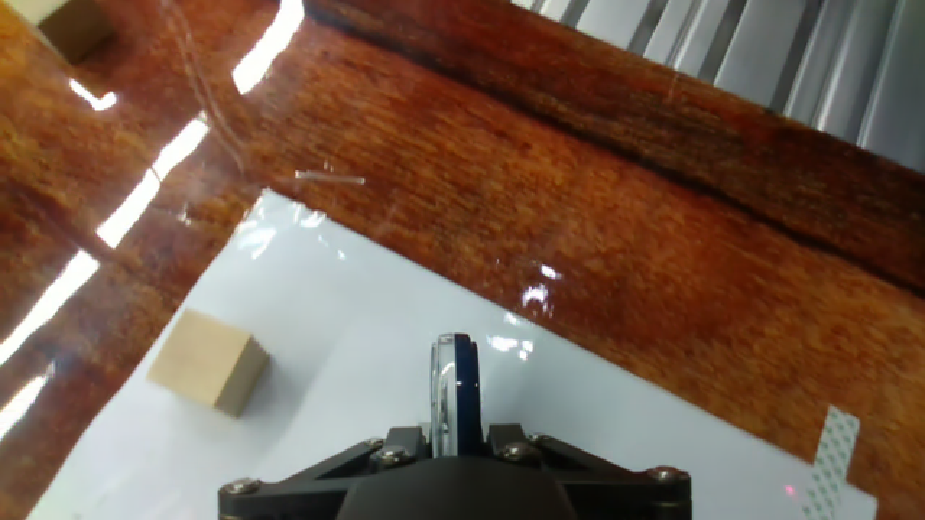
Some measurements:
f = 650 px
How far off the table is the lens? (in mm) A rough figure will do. 281 millimetres
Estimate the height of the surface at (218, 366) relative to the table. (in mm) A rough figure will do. 30 millimetres
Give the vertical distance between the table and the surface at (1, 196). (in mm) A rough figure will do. 0 millimetres
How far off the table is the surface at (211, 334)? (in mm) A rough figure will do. 30 millimetres
